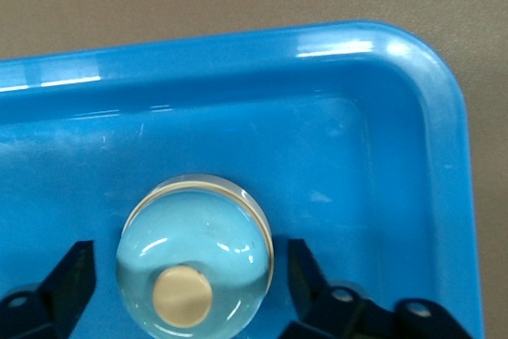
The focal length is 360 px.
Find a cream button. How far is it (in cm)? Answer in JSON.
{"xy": [181, 293], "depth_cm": 11.5}
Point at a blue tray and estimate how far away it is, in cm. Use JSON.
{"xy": [336, 121], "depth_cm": 14.9}
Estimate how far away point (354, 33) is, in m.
0.120
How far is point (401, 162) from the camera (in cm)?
13.3
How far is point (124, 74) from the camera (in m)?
0.128
